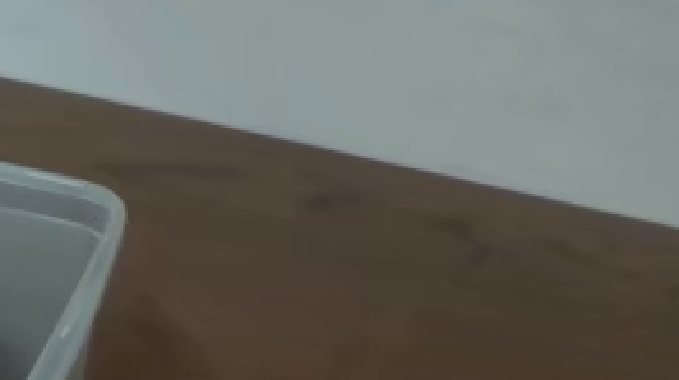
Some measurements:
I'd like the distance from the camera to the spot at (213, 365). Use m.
0.370 m from the camera.
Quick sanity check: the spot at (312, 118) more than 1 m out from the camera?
nope
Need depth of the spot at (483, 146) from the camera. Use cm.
Estimated at 61.2 cm.
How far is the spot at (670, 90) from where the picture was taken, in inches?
Roughly 23.3 in.
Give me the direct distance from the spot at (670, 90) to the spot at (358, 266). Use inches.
Around 10.6 in.
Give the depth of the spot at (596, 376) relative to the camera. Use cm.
43.5 cm.
